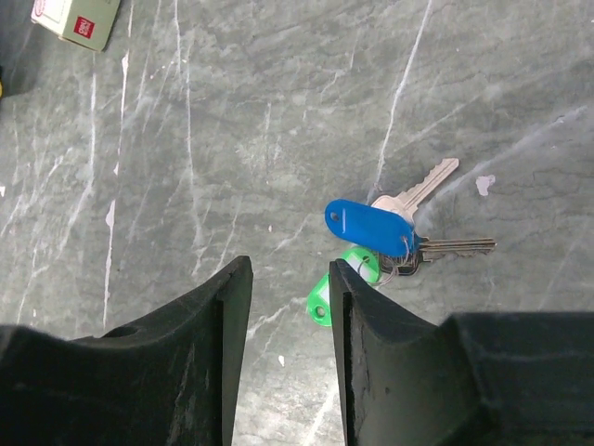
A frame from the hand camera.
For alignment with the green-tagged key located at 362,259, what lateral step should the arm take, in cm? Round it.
It comes to 3cm right.
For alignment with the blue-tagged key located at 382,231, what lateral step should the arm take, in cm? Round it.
It comes to 4cm right.
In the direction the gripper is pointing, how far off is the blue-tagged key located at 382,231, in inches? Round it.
The blue-tagged key located at 382,231: 1in.
